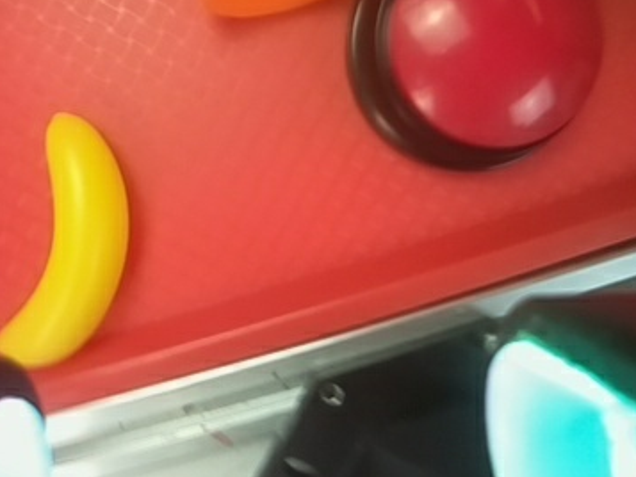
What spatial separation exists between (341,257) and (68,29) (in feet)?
0.431

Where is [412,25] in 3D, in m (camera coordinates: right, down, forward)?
(0.032, -0.070, 0.190)

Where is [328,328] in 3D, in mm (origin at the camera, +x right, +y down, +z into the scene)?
(4, 32, 212)

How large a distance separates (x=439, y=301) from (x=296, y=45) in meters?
0.107

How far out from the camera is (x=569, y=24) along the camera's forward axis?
19.4 centimetres

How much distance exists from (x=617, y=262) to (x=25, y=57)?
0.233 meters

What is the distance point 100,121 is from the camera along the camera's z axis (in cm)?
20.6

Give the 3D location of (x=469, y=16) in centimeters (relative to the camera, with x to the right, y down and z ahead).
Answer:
(5.0, -7.2, 18.8)

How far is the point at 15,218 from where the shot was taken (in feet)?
0.681

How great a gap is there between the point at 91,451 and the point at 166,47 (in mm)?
151

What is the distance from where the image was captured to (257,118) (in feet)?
0.699

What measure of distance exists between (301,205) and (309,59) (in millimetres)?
54

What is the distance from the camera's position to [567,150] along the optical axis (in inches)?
9.18

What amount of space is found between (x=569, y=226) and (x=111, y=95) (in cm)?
17.6

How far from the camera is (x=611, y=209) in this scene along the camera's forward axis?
0.227 m

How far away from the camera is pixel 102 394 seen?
0.679 feet

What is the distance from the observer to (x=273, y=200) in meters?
0.218

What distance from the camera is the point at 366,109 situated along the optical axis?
0.695 feet
